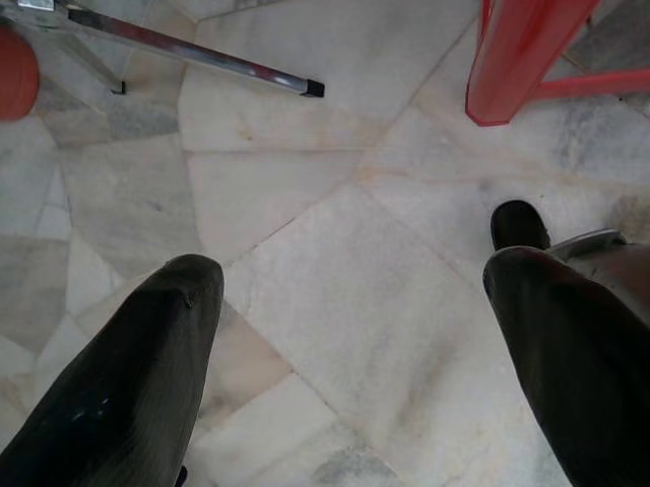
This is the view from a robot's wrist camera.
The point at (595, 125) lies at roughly 54.9cm from the camera.
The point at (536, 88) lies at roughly 44.8cm from the camera.
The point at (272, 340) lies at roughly 71.0cm from the camera.
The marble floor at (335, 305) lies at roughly 67.1cm from the camera.
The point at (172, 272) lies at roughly 8.3cm from the camera.
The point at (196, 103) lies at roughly 71.2cm from the camera.
